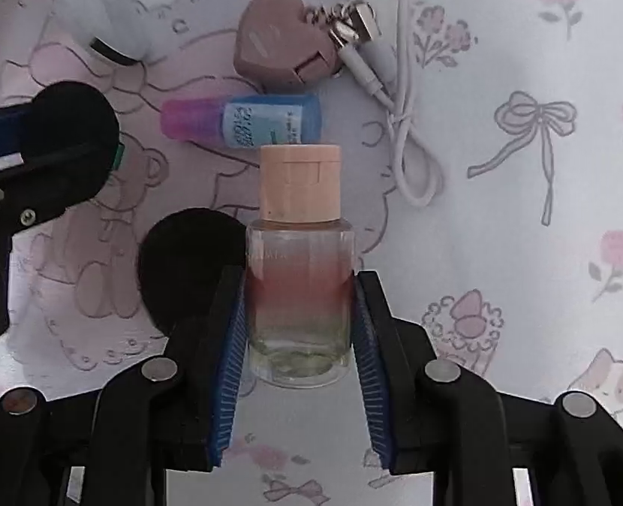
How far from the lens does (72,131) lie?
13.8 centimetres

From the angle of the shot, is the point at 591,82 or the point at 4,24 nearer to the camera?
the point at 591,82

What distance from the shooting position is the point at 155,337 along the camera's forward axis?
0.19 m

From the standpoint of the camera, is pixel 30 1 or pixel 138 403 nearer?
pixel 138 403

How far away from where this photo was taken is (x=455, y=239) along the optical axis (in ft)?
0.53

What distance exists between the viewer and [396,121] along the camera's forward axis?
0.512 ft

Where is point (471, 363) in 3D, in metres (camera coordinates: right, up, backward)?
(0.061, -0.044, -0.168)

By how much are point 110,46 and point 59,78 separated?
5.8 cm

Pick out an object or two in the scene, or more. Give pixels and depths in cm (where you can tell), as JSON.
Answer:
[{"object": "heart-shaped mauve case", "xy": [274, 38], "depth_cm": 13.9}, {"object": "clear bottle", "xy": [300, 282]}, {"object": "white cable", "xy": [402, 118]}, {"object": "blue-and-pink small bottle", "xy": [239, 125], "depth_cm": 14.8}]

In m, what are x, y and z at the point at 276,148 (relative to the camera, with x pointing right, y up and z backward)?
(-0.008, 0.025, -0.109)

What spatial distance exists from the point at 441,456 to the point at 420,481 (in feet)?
0.43

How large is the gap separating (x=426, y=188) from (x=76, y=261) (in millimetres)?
154

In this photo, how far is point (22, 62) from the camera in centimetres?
18.1

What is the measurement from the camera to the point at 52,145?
0.460 ft

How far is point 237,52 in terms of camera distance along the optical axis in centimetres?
14.5

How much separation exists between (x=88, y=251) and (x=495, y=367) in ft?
0.58

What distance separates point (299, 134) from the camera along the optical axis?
0.14 meters

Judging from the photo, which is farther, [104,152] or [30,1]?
[30,1]
